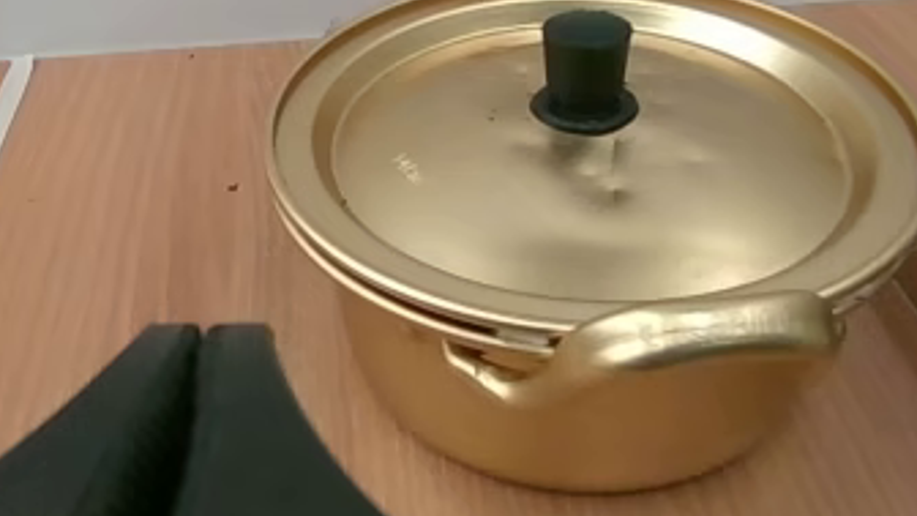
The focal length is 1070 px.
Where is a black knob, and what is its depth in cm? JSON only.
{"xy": [585, 99], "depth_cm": 26.9}
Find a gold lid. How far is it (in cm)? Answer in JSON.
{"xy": [773, 165], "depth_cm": 25.8}
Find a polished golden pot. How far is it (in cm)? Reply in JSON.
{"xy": [596, 200], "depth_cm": 25.0}
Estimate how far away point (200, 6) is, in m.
0.489
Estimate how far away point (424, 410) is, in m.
0.265
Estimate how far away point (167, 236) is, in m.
0.374
